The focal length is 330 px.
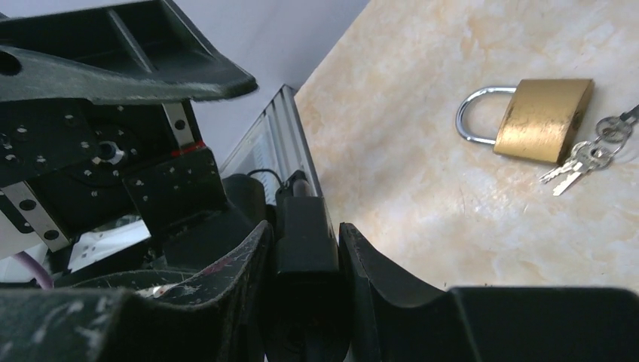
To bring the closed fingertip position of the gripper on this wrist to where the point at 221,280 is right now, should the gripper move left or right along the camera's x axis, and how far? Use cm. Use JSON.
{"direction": "left", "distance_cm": 2.1}

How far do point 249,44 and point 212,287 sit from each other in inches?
21.81

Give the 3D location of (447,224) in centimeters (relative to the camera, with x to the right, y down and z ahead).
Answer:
(12.1, 3.9, 30.6)

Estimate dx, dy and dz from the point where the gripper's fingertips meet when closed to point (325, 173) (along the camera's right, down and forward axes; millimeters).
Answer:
(12, -34, 320)

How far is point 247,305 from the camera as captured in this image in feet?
0.283

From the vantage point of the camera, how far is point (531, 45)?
288 millimetres

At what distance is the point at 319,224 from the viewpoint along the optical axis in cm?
11.6

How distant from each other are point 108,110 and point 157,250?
74mm

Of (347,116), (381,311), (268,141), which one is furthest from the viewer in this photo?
(268,141)

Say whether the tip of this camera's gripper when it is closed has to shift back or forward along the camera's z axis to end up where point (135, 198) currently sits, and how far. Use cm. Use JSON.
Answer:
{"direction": "forward", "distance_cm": 1.9}

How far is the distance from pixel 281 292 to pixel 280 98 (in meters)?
0.567

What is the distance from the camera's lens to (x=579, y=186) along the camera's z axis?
23.6 cm

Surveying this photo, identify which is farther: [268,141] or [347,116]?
[268,141]

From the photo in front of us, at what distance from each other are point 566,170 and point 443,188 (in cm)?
10.1

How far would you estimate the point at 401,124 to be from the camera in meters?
0.382

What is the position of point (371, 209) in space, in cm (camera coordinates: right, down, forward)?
(6.0, 3.1, 38.4)

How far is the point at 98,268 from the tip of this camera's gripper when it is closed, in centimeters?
11.2

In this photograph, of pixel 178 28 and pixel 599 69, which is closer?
pixel 178 28

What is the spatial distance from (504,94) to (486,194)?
94 millimetres

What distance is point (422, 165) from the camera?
1.134ft

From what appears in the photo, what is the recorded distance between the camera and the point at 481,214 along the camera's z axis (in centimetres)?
28.4

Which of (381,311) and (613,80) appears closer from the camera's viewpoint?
(381,311)

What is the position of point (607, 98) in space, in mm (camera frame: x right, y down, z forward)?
(211, -62, 236)

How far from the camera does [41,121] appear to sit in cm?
13.4

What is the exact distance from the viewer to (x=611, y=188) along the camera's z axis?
0.222 m

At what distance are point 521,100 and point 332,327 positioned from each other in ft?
0.839

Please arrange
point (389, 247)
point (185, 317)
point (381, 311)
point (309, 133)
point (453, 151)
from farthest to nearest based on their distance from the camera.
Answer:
1. point (309, 133)
2. point (389, 247)
3. point (453, 151)
4. point (381, 311)
5. point (185, 317)
